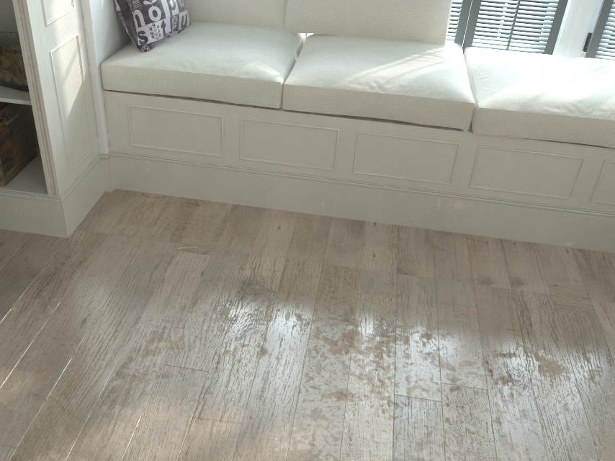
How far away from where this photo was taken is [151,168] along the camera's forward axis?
2.91 meters

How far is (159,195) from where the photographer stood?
2.98m

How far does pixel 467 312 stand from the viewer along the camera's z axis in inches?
95.8

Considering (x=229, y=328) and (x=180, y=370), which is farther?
(x=229, y=328)

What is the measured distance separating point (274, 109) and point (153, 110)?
1.74 ft

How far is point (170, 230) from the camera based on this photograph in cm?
275

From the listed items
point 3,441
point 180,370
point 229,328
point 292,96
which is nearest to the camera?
point 3,441

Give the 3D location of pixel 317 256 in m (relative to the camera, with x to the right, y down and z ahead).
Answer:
(0.04, 0.11, 2.67)

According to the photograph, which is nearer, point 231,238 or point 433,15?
point 231,238

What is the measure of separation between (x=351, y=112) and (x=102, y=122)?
3.58ft

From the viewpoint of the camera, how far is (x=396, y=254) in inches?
107

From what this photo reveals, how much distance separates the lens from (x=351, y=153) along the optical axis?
2749 mm

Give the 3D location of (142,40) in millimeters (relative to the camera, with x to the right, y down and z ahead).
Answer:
(-708, -817, 2728)

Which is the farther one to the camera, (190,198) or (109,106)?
(190,198)

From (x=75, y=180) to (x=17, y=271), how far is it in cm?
45

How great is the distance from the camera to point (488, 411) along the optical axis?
2.04 metres

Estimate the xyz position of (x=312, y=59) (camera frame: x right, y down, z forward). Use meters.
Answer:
(0.02, -0.75, 2.82)

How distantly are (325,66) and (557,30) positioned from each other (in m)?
1.20

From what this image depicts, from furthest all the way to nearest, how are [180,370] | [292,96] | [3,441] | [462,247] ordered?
[462,247] > [292,96] > [180,370] > [3,441]

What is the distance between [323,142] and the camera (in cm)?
274

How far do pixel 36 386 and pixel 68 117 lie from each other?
43.1 inches

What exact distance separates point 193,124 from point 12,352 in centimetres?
120

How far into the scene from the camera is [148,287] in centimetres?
243
